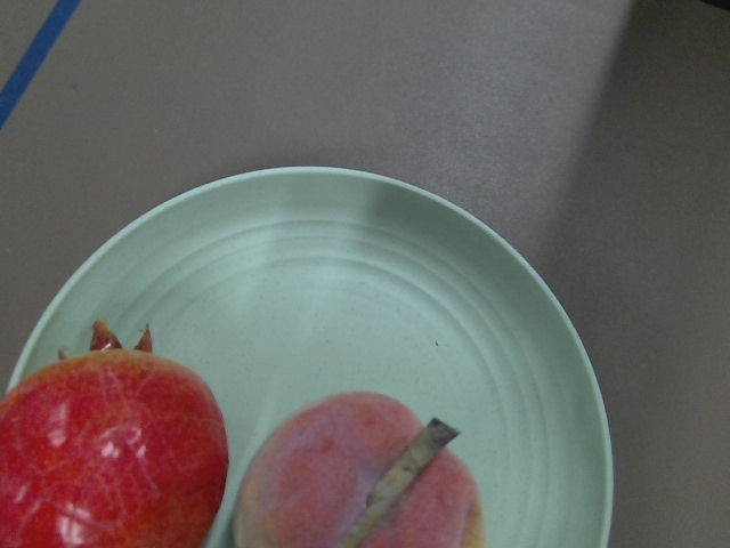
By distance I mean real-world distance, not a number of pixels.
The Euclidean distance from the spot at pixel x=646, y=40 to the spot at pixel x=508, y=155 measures 9.9 cm.
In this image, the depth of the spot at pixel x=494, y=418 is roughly 21.7 cm.
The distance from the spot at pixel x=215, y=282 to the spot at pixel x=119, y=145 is 8.3 cm.
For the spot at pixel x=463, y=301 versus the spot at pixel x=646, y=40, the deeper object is the spot at pixel x=646, y=40.
